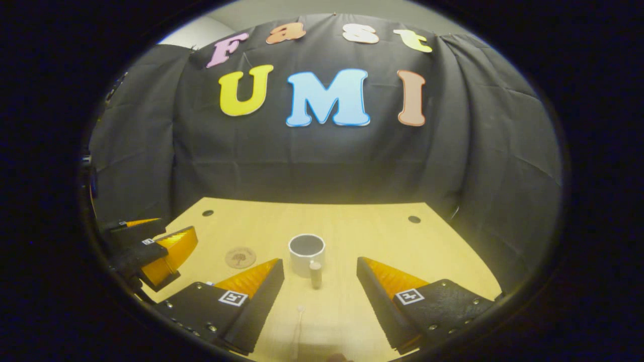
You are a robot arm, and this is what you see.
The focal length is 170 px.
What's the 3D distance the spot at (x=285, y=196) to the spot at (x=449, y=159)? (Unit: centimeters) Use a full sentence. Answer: The 3D distance between the spot at (x=285, y=196) and the spot at (x=449, y=159) comes to 84.6 cm.
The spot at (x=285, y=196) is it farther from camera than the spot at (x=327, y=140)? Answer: Yes
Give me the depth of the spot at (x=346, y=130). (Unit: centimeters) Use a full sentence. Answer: The z-distance from the camera to the spot at (x=346, y=130) is 63.2 cm.
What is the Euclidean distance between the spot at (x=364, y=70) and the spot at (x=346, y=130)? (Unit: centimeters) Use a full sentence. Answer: The estimated distance from the spot at (x=346, y=130) to the spot at (x=364, y=70) is 35.1 cm.
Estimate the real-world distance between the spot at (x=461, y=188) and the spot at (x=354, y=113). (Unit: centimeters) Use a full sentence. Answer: Taking depth into account, the spot at (x=461, y=188) and the spot at (x=354, y=113) are 73.5 cm apart.
